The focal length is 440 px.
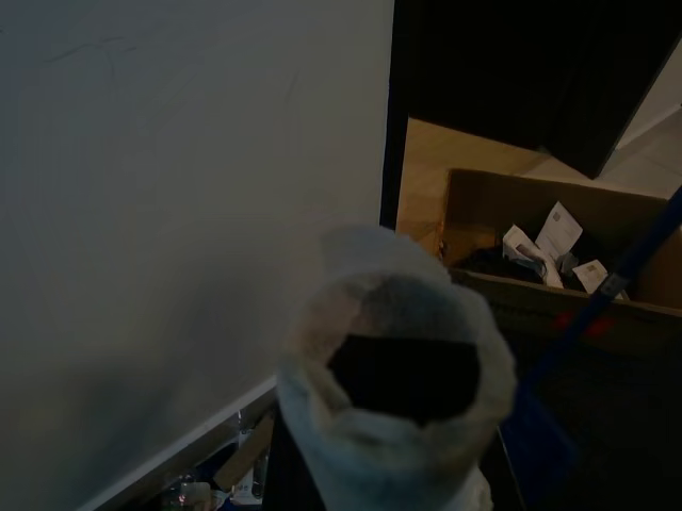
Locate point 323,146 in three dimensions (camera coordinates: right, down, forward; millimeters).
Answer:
(-22, -111, 451)

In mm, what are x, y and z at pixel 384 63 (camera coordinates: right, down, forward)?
(39, -187, 428)

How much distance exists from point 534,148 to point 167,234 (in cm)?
103.1

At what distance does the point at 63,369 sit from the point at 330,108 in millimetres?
361

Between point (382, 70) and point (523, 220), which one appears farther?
point (523, 220)

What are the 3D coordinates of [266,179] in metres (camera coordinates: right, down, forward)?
(-0.077, -0.073, 0.431)

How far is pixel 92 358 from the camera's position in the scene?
42.6cm

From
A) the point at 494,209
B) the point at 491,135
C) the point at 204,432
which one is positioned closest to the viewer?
the point at 204,432

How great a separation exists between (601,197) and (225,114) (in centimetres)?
77.7

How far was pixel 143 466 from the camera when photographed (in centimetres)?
59.8

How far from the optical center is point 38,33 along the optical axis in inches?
9.74

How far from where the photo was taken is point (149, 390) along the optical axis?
508 mm

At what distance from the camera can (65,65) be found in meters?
0.266

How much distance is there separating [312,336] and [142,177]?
0.987 feet

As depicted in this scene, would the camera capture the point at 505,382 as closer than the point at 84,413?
Yes

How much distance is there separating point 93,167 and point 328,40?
218 mm

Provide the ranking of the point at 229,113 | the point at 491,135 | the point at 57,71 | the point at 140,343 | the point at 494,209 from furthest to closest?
1. the point at 491,135
2. the point at 494,209
3. the point at 140,343
4. the point at 229,113
5. the point at 57,71

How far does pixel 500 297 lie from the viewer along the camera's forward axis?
2.446ft

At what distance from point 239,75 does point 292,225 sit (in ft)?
0.613

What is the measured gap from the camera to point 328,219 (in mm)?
531

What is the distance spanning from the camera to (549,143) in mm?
1125

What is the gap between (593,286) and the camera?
0.802m

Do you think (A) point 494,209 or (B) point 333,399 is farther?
(A) point 494,209
